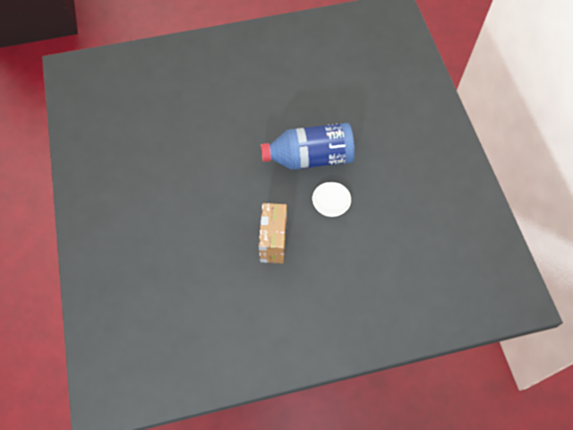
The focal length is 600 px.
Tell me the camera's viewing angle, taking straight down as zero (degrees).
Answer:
Roughly 27°
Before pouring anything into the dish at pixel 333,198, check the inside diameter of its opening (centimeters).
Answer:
Roughly 6.1cm
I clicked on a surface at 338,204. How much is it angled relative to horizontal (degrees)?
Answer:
Roughly 0°
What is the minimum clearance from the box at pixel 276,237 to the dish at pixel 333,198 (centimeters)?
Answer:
Roughly 5.4cm
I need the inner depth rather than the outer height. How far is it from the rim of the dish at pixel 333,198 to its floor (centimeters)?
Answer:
Roughly 0.9cm
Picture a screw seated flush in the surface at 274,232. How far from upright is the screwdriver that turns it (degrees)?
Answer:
Roughly 0°
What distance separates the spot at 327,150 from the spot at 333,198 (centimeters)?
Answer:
Roughly 8.4cm
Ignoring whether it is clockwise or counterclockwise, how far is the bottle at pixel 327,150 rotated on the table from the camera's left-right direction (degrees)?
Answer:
Roughly 8°
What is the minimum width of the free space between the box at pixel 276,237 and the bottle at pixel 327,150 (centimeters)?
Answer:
Roughly 8.8cm
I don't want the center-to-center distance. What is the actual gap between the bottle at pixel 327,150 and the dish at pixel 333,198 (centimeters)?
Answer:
Roughly 3.1cm
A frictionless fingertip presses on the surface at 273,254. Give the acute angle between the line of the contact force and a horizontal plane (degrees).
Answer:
Roughly 0°
